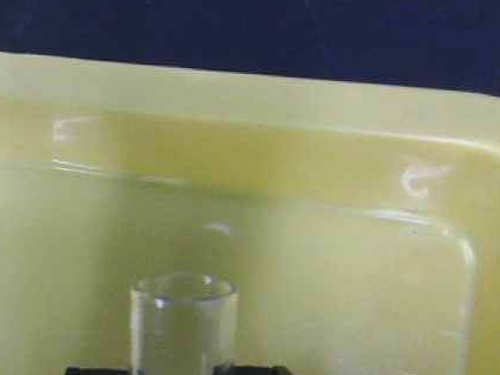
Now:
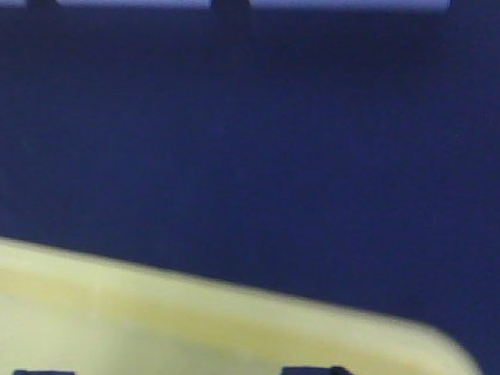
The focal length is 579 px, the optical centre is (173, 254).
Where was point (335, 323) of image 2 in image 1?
[338, 106]
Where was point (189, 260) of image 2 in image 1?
[79, 36]
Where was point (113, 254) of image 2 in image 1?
out of view
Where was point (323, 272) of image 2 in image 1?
[306, 27]
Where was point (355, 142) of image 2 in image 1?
out of view
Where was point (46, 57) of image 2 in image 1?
out of view
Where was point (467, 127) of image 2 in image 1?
out of view
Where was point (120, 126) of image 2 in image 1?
out of view
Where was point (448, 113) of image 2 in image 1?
out of view
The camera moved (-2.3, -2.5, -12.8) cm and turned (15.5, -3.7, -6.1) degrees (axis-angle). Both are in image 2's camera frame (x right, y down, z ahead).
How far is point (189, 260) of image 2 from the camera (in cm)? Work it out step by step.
Same point in image 1: (79, 36)
Lens distortion: small
With the camera's turn undone = (79, 36) rotated by (-15.5, 3.7, 6.1) degrees = (136, 197)
Parallax in y = 197 − 260 = -63 px
Pixels from centre = 197 − 254 = -57 px
Depth = (focal length × move down − pixels from centre × move ahead) ÷ parallax = (579 × (-2.5) − (-57) × (-12.8)) ÷ (-63) = (-1447.5 − 729.6) ÷ (-63) = -2177.1 ÷ (-63) = 34.6 cm
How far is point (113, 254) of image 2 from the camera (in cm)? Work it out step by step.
Same point in image 1: out of view, so can't triangulate
Depth by eye ≈ 36.4 cm
